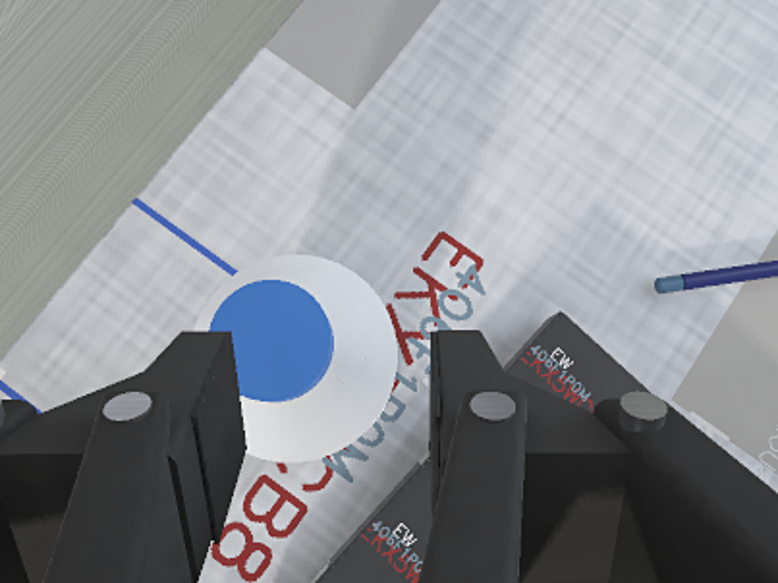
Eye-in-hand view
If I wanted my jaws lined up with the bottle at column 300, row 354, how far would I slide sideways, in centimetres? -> left by 1.7 cm
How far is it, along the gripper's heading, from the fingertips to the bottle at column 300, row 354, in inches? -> roughly 2.8 in
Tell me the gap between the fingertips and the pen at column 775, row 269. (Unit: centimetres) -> roughly 31.8 cm
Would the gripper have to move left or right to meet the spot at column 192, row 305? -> left
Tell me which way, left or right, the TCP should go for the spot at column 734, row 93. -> right
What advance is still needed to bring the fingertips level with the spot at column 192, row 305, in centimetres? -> roughly 22.3 cm
